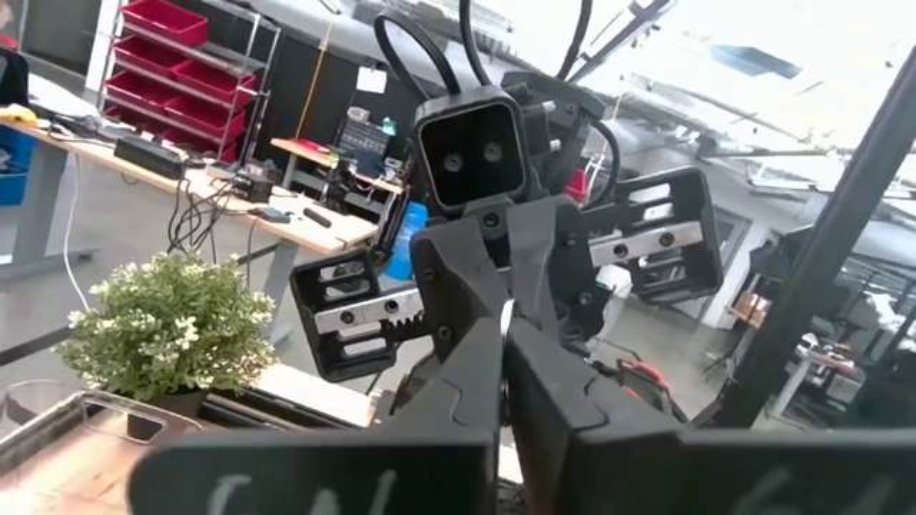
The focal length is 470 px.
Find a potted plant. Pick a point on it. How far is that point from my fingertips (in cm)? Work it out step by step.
Where the fingertips would meet: at (504, 342), depth ≈ 11.0 cm
Potted plant: at (166, 344), depth ≈ 45.6 cm
Forward = object depth - fingertip depth = 45.6 - 11.0 = 34.6 cm
Right of the fingertips ≈ -30.3 cm
Down from the fingertips ≈ 6.3 cm
Straight-line distance = sqrt(forward^2 + right^2 + down^2) = sqrt(34.6^2 + (-30.3)^2 + 6.3^2) = 46.4 cm
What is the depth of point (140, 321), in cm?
44.8
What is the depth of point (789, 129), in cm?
448.2
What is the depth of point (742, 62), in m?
3.662
